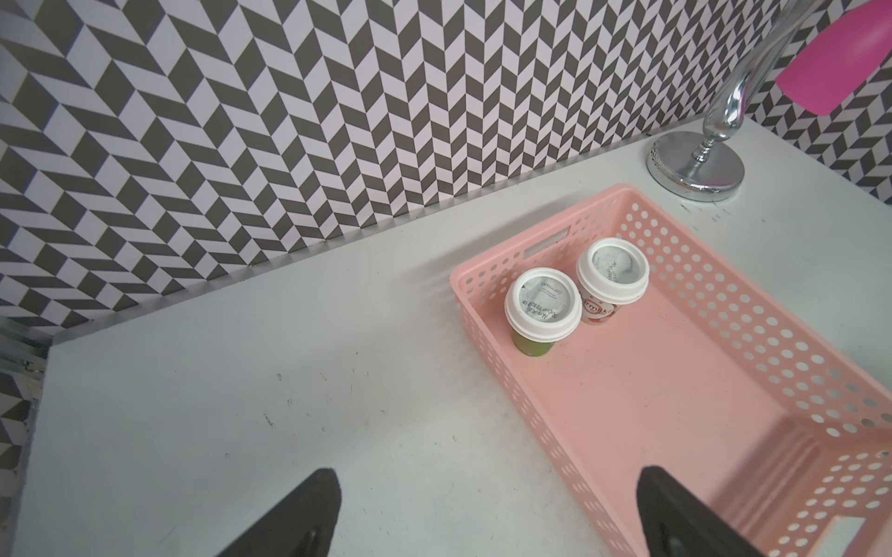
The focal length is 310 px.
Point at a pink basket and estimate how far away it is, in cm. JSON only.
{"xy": [704, 387], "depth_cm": 33.6}
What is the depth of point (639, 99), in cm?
53.6
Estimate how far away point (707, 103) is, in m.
0.63
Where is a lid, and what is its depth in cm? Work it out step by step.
Pixel: (543, 302)
Endpoints: (505, 304), (581, 304)
Size in pixels = 581 - 505 = 76 px
True size: about 7.0 cm
Depth = focal length * true size / size in pixels = 310 * 7.0 / 76 = 28.6 cm
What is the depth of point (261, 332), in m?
0.36
